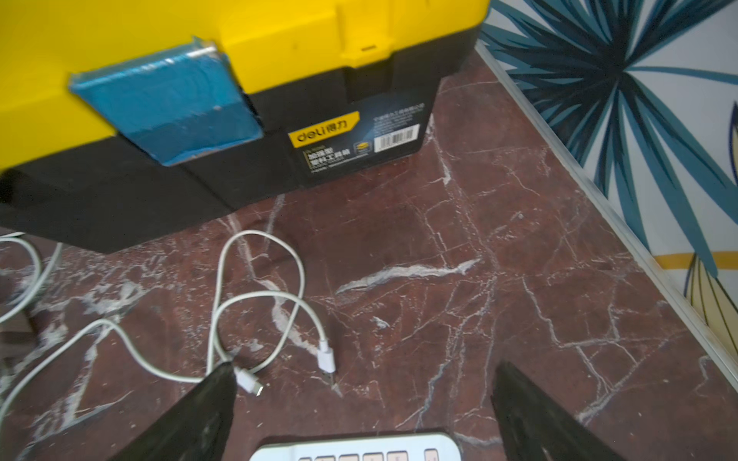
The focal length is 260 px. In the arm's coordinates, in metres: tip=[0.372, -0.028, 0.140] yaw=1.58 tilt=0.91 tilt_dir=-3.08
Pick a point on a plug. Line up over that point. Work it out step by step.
Plug: at (247, 380)
Going straight down, the gripper lands at: (372, 366)
Offset right in the picture ≈ -0.095 m
Offset up in the picture ≈ -0.010 m
Picture right, in the arm's axes = (cos(yaw), sin(yaw)) = (cos(1.58), sin(1.58)) = (-0.009, 1.000)
Picture up, in the arm's axes = (-sin(yaw), cos(yaw)) = (-1.000, -0.009)
Move = offset right * picture right + offset up * picture up = -0.095 * (-0.009, 1.000) + (-0.010) * (-1.000, -0.009) = (0.011, -0.095) m
Target = tip + move = (0.372, -0.028) + (0.011, -0.095) = (0.383, -0.123) m
Length of the move = sqrt(0.011^2 + (-0.095)^2) = 0.096 m
Lined up before moving (within 0.02 m)? 0.096 >= 0.02, so no
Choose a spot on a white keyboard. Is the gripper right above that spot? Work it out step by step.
White keyboard: at (413, 447)
Going straight down, the gripper lands at: (372, 366)
Offset right in the picture ≈ 0.029 m
Offset up in the picture ≈ -0.047 m
Picture right, in the arm's axes = (cos(yaw), sin(yaw)) = (cos(1.58), sin(1.58)) = (-0.009, 1.000)
Picture up, in the arm's axes = (-sin(yaw), cos(yaw)) = (-1.000, -0.009)
Move = offset right * picture right + offset up * picture up = 0.029 * (-0.009, 1.000) + (-0.047) * (-1.000, -0.009) = (0.047, 0.029) m
Target = tip + move = (0.372, -0.028) + (0.047, 0.029) = (0.419, 0.001) m
Length of the move = sqrt(0.047^2 + 0.029^2) = 0.055 m
Lined up (within 0.02 m)? 0.055 >= 0.02, so no
